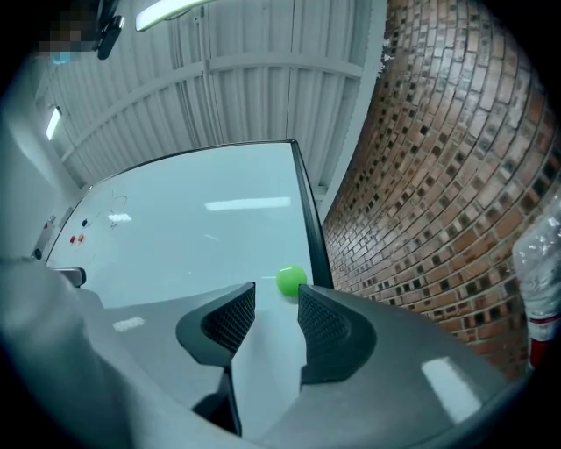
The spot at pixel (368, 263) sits 0.88m from the camera.
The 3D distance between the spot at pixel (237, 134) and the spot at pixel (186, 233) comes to 1.58m.
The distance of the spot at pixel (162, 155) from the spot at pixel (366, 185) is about 2.44m.
